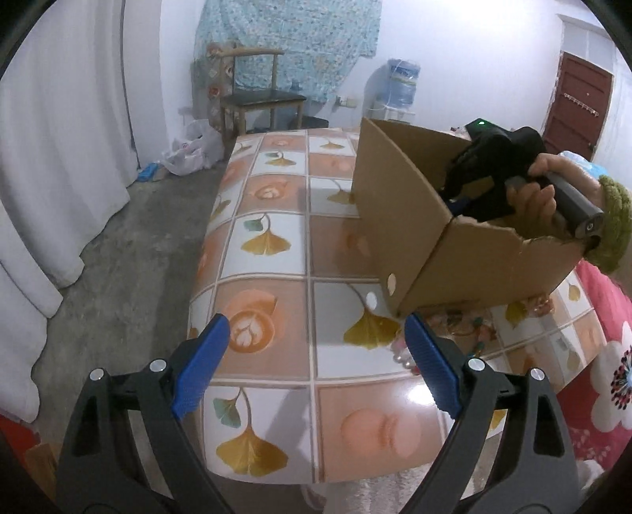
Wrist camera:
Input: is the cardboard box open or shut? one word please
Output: open
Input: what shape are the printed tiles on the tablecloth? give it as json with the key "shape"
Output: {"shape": "square"}
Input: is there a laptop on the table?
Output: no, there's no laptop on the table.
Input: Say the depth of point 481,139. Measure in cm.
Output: about 17.6 cm
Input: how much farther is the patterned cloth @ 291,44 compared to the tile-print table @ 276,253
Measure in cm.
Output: about 104.6 cm
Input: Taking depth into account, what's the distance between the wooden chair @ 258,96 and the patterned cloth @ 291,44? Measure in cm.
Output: about 69.4 cm
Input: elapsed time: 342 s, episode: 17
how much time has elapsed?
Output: 342 seconds
